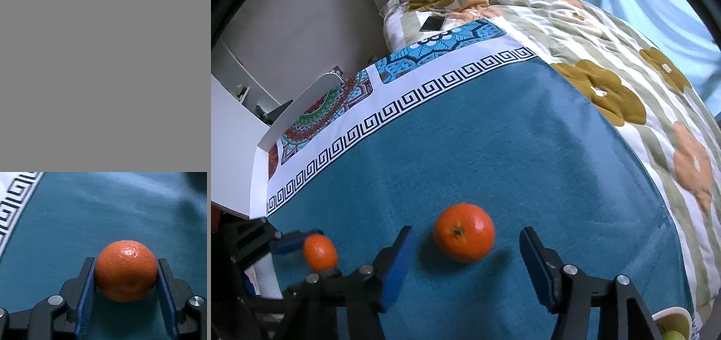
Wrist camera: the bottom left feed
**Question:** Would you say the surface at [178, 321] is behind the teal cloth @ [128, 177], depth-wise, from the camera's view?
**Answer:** No.

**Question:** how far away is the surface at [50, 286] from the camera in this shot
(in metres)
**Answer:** Estimated at 0.133 metres.

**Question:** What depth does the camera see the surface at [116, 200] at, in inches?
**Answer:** I'd say 5.8 inches.

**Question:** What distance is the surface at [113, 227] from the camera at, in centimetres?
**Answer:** The surface at [113, 227] sits about 14.2 centimetres away.

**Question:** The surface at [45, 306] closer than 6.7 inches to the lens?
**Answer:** Yes.

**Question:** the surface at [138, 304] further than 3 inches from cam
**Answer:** Yes.

